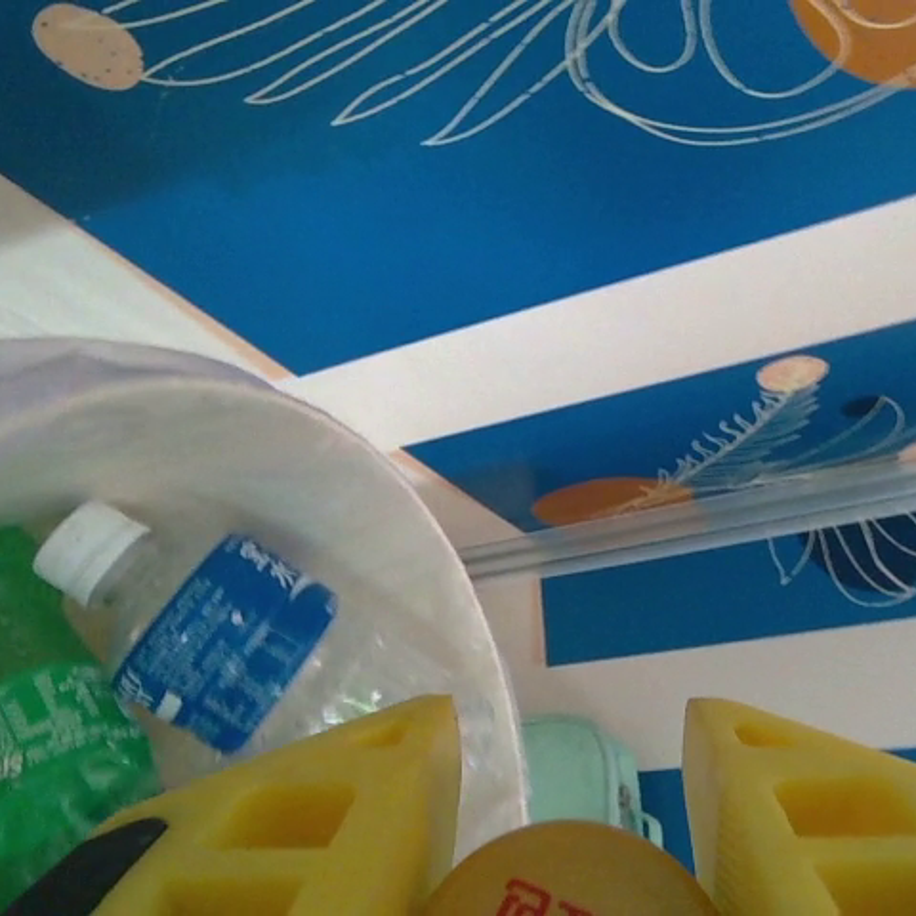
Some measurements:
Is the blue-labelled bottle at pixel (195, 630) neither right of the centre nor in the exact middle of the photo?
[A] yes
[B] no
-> [A]
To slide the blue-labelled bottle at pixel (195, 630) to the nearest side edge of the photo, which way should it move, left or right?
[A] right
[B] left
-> [B]
